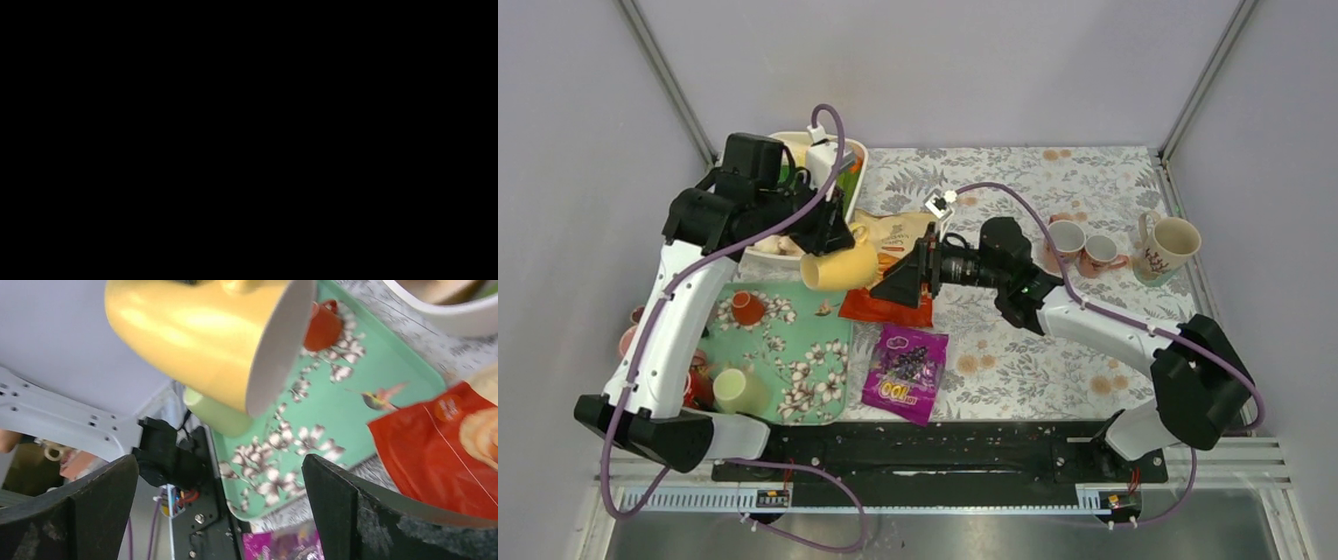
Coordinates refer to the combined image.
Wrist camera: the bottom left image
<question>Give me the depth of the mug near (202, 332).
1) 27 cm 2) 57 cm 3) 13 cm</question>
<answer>3) 13 cm</answer>
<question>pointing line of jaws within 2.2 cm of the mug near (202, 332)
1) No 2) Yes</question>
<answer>1) No</answer>
